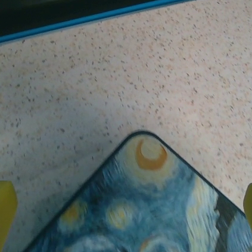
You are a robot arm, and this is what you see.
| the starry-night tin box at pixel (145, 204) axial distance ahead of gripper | 24 millimeters. |
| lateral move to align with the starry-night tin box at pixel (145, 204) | Right by 9 millimeters. |
